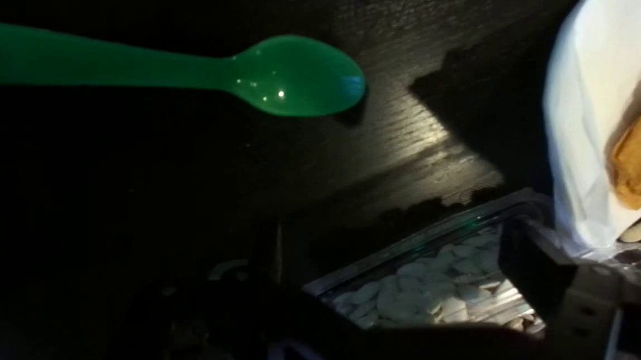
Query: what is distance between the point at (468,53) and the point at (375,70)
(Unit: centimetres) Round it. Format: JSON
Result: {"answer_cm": 5}
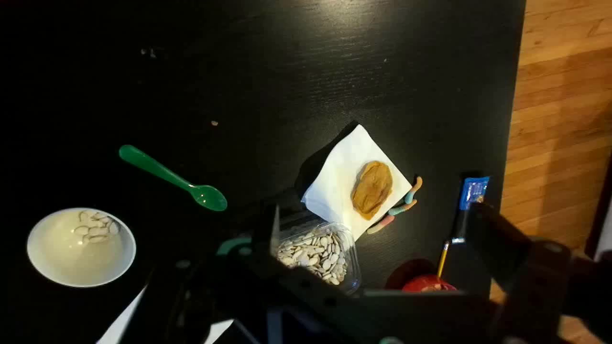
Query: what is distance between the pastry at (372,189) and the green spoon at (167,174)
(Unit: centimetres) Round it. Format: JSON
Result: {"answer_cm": 31}
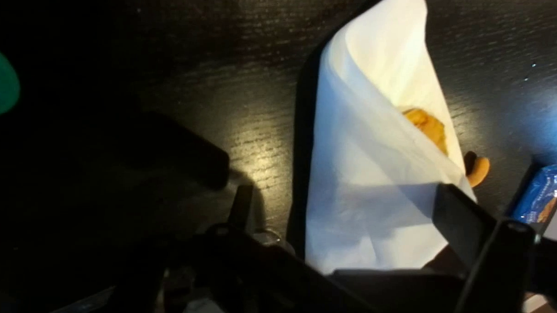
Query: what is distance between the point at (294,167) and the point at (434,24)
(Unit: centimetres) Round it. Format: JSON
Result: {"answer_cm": 11}
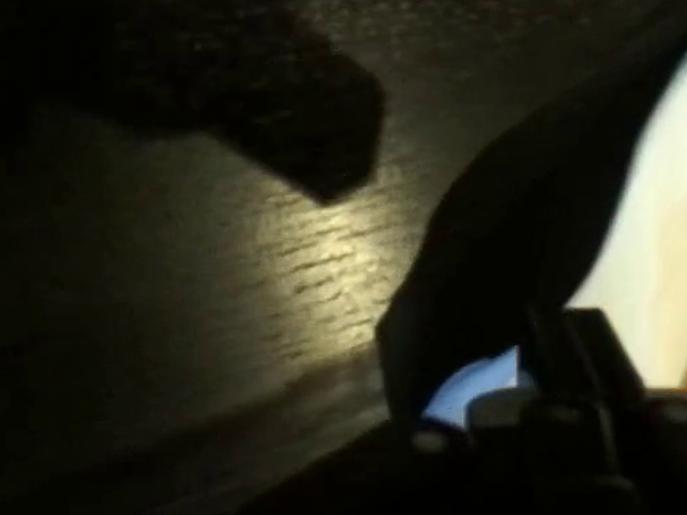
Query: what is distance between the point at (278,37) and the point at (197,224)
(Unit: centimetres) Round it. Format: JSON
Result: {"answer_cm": 4}
